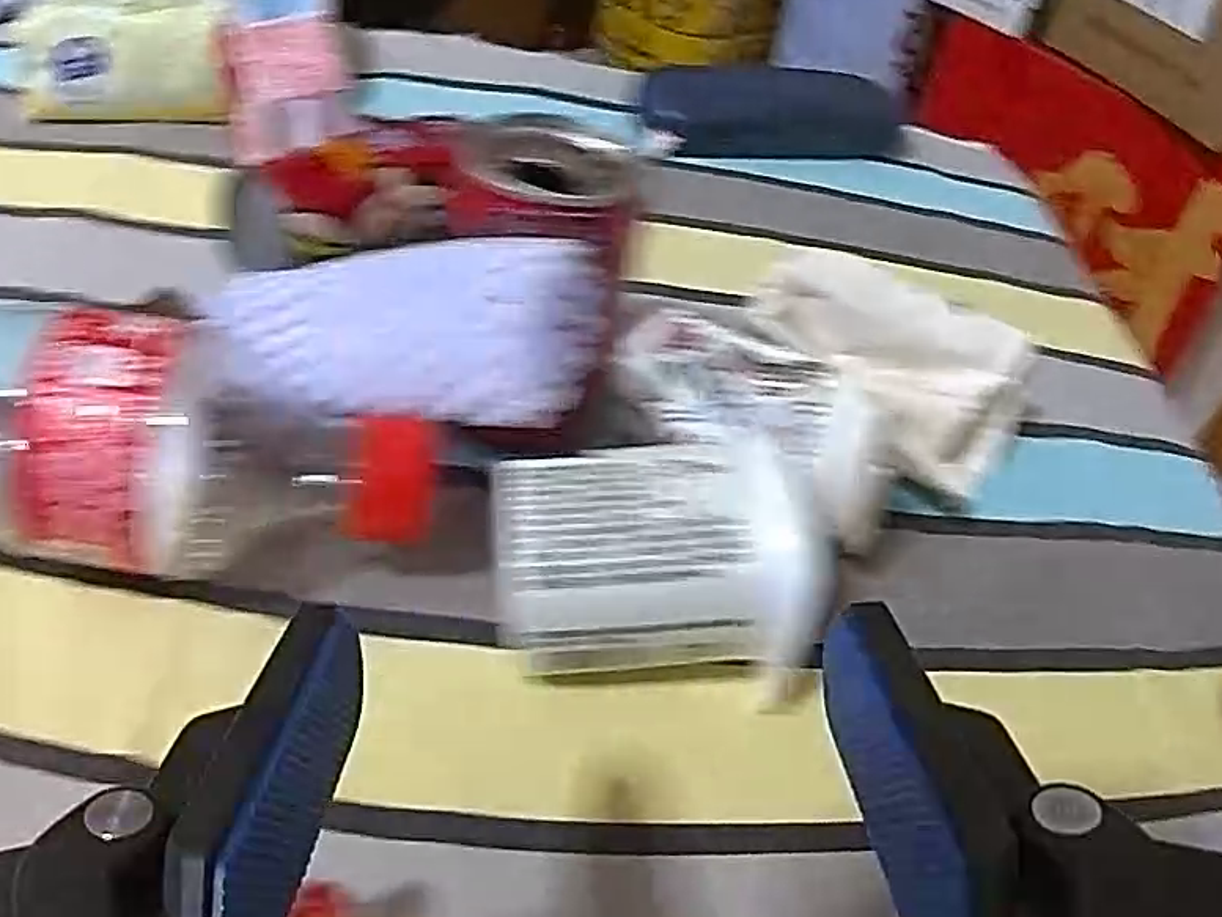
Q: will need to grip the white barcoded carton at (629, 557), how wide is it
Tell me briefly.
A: Probably around 4.8 centimeters.
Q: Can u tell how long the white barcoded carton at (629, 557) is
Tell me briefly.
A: Around 7.0 centimeters long.
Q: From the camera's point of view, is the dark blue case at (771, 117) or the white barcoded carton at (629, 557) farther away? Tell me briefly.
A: The dark blue case lies farther out.
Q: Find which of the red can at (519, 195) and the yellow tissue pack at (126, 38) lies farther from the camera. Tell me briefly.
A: the yellow tissue pack
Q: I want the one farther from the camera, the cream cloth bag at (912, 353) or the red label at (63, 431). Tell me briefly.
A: The cream cloth bag, I'd say.
